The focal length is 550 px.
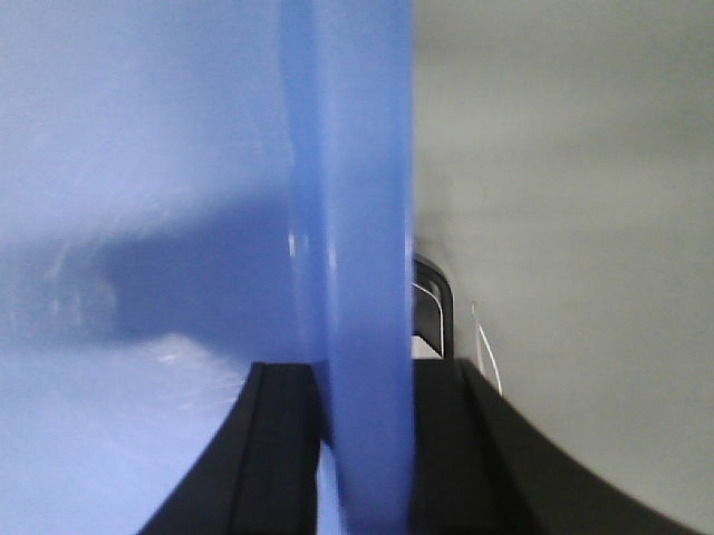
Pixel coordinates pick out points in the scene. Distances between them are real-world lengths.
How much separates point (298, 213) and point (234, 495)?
76 mm

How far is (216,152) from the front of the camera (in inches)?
5.41

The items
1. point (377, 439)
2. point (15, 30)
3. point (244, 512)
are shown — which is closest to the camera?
point (244, 512)

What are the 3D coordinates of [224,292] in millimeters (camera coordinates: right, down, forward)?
(-35, 12, 145)

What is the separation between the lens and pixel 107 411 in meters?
0.151

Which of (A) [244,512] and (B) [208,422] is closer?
(A) [244,512]

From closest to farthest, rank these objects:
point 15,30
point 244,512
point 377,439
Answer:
1. point 244,512
2. point 377,439
3. point 15,30

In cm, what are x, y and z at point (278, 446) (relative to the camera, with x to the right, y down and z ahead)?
(-1.2, 3.1, 8.5)

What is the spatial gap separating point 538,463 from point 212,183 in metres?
0.100

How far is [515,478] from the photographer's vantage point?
0.072 metres

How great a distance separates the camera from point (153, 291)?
144 millimetres

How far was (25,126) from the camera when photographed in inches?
5.49

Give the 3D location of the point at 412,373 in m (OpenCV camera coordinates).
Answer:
(0.010, 0.023, 0.099)

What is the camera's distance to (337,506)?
113 millimetres

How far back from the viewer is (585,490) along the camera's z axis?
0.228 feet

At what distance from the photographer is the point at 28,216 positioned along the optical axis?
143mm

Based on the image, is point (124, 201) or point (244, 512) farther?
point (124, 201)

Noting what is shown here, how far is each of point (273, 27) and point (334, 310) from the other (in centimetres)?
7.4

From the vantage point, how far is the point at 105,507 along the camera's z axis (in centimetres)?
15.8

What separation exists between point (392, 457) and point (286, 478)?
2.3cm
